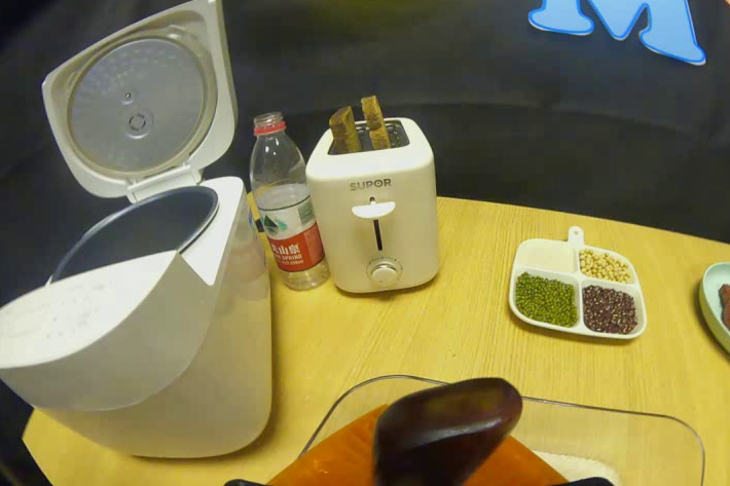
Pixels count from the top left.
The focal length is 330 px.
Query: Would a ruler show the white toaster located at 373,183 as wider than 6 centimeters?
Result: yes
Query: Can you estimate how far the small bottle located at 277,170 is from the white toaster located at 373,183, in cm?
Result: 10.0 centimeters
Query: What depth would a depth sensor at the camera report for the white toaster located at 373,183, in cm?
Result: 26.9 centimeters
